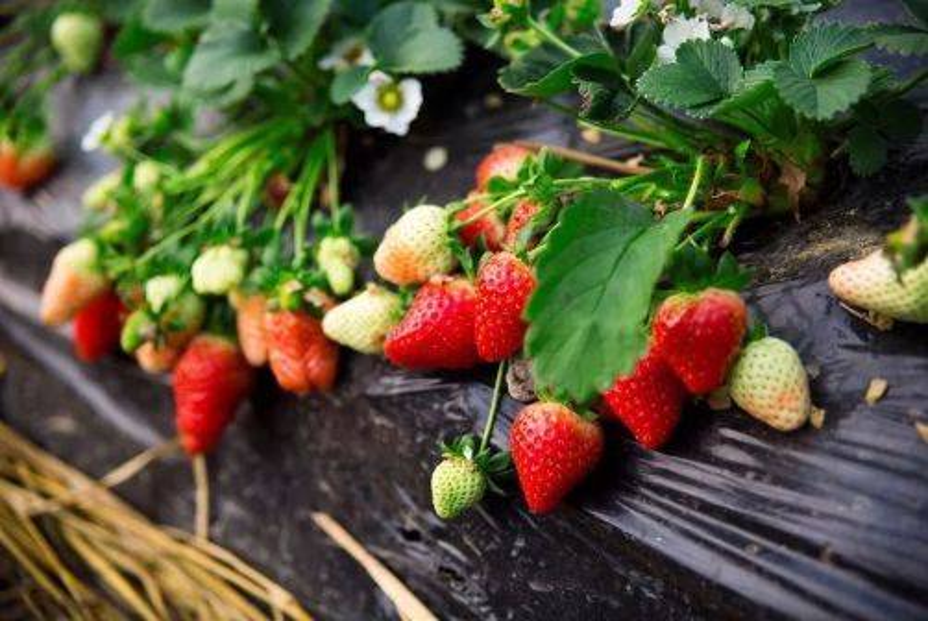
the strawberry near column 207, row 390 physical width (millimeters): 32
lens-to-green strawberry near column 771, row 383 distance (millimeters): 466
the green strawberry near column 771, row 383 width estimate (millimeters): 26
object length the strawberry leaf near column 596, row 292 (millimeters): 66
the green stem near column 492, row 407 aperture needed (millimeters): 3
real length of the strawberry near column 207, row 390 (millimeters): 54
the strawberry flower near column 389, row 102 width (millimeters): 29
